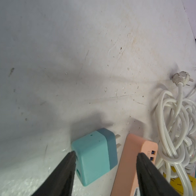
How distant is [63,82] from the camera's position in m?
0.118

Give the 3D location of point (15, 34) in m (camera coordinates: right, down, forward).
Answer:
(-0.067, -0.048, 0.095)

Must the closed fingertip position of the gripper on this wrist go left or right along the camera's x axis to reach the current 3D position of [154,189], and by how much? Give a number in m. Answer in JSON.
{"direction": "right", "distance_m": 0.023}

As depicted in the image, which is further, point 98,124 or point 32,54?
point 98,124

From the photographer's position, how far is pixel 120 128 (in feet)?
0.552

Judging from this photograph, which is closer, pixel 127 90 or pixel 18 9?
pixel 18 9

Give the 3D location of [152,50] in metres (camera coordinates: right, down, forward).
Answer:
(0.104, -0.084, 0.198)

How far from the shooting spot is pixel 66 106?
0.400ft

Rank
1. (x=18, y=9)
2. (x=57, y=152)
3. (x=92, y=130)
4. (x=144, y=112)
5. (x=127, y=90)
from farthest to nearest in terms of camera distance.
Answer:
(x=144, y=112) > (x=127, y=90) > (x=92, y=130) > (x=57, y=152) > (x=18, y=9)

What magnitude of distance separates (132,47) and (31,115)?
156 millimetres

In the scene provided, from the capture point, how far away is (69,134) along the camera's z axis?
0.415 feet

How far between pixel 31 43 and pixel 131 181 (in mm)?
193

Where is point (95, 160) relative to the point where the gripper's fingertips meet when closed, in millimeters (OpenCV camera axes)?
(-11, 12, 21)

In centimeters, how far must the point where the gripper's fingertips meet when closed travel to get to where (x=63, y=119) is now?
5.9

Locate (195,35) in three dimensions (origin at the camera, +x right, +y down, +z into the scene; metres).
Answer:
(0.296, -0.177, 0.303)

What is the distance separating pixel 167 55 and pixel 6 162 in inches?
11.90

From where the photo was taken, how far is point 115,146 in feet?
0.424

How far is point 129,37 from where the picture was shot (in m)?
0.163

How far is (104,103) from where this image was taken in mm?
147

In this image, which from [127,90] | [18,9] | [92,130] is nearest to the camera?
[18,9]

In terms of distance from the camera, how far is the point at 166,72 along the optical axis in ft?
0.766

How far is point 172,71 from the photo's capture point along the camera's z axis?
25.0 centimetres

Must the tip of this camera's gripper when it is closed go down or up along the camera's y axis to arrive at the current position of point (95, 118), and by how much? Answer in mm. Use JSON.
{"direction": "up", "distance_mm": 25}

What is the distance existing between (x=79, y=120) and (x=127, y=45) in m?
0.123

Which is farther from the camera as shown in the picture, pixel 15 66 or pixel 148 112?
pixel 148 112

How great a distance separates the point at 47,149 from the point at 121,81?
12.0 cm

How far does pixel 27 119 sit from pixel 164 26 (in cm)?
28.0
